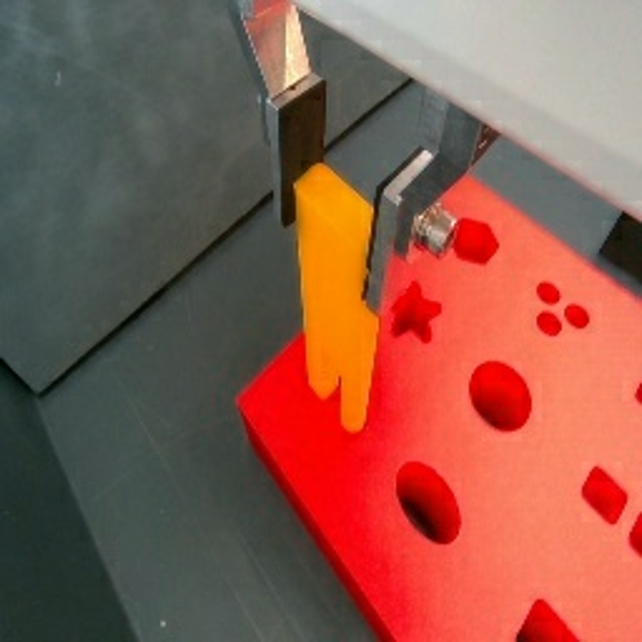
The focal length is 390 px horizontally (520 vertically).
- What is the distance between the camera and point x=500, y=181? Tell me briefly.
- Maybe 39.0 cm.
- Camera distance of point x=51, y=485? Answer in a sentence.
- The depth is 25.5 cm.
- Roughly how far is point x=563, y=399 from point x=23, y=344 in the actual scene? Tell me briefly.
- Approximately 37.3 cm.
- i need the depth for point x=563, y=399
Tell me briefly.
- 23.2 cm or so.
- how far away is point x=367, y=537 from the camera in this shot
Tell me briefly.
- Somewhere near 20.5 cm.
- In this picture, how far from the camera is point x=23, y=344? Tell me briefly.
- Depth: 29.4 cm.
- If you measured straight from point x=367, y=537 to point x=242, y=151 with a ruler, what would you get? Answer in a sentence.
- I'd say 28.2 cm.
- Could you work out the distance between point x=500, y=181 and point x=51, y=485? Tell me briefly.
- About 42.6 cm.
